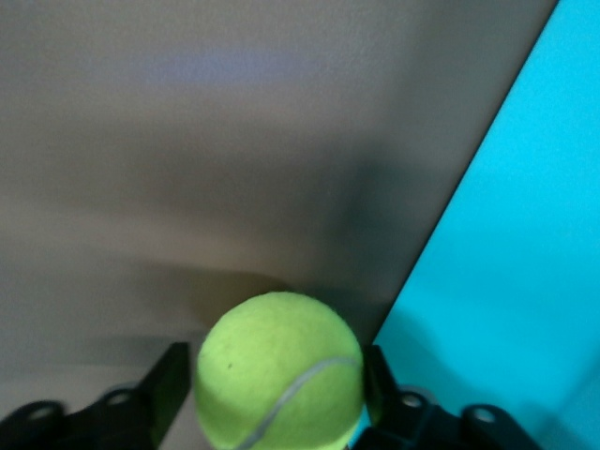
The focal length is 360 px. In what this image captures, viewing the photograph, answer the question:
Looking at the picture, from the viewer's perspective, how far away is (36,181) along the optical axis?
0.374ft

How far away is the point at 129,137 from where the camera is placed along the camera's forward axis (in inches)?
4.61

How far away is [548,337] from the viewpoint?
0.250 m

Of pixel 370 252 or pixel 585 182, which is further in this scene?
pixel 585 182

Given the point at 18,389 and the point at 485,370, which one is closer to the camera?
the point at 18,389

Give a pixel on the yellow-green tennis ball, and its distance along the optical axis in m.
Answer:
(278,370), 0.117 m

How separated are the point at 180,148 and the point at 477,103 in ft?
0.401

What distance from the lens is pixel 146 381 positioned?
0.122 metres

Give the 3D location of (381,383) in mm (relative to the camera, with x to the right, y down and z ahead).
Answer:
(26, 53, 121)

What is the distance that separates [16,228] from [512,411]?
13.08 inches

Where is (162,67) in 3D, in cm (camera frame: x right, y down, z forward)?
(-4.3, -4.9, 11.2)

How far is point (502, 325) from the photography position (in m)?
0.227

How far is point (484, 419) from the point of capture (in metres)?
0.098

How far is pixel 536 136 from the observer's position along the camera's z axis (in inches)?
6.70

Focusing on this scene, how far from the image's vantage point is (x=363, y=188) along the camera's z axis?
0.154 meters

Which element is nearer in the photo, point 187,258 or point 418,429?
point 418,429

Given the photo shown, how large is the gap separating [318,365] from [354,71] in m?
0.104

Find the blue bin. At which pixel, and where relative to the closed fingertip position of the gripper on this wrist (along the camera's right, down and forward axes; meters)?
(525, 244), offset (0.136, -0.050, 0.038)

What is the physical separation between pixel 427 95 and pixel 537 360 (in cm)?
22.2
